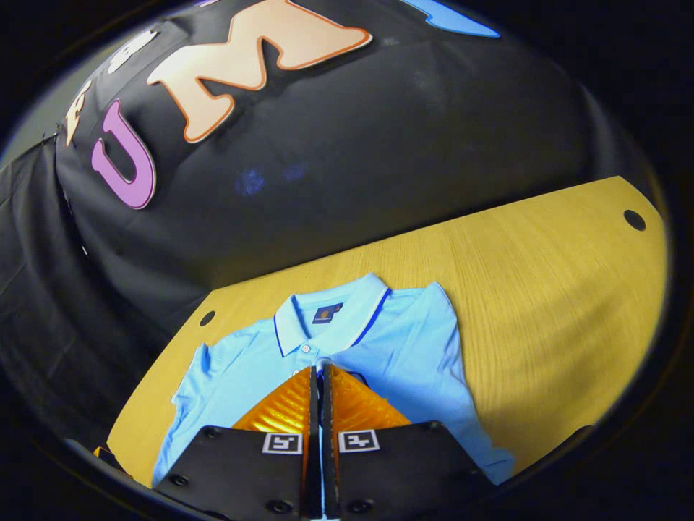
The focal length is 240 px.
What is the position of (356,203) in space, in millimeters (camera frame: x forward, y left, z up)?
(363, -17, 103)

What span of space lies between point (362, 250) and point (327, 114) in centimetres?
26.6

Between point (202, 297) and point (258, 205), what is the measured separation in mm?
414

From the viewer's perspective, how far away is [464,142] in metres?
0.26

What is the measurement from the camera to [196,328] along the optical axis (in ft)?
1.48

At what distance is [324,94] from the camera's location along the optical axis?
24.5 centimetres

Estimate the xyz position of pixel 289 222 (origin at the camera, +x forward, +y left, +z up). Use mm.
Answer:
(400, 101, 78)

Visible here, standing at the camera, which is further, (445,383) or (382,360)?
(382,360)

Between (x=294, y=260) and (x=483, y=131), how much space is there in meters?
0.44

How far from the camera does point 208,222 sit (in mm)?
405

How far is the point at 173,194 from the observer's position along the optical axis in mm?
359

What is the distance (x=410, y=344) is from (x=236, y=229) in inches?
15.15

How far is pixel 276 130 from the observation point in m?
0.29

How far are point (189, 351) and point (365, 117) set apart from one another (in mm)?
587

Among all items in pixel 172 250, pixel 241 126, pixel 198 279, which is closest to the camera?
pixel 241 126

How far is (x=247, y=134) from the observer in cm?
29.0

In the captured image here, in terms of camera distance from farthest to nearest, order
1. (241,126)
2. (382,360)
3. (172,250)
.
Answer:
1. (172,250)
2. (241,126)
3. (382,360)

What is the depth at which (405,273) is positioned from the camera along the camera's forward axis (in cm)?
31.3

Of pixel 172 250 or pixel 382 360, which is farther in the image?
pixel 172 250

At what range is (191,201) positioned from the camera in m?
0.37

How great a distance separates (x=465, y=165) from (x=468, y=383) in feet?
1.04

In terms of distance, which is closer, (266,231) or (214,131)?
(214,131)

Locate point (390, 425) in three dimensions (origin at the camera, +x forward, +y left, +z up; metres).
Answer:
(0.070, -0.020, -0.075)
